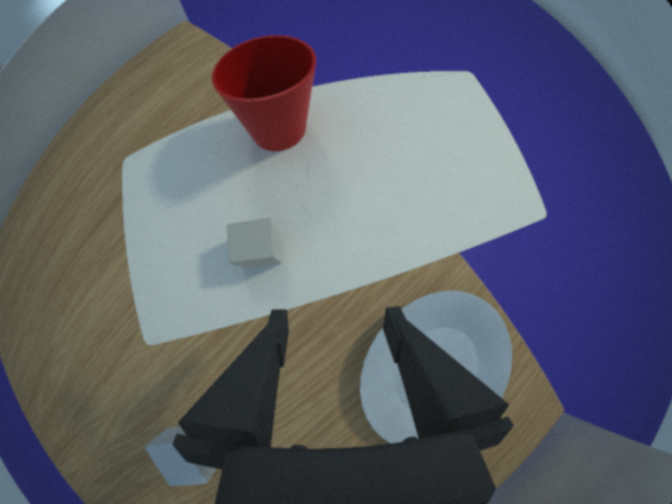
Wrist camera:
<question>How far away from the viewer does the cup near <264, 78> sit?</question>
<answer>23.5cm</answer>
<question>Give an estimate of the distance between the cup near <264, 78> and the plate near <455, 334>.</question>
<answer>34.0cm</answer>
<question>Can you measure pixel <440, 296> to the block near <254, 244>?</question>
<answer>18.0cm</answer>
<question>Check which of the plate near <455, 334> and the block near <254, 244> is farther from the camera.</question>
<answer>the plate</answer>
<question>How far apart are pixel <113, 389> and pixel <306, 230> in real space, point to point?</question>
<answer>32.5cm</answer>
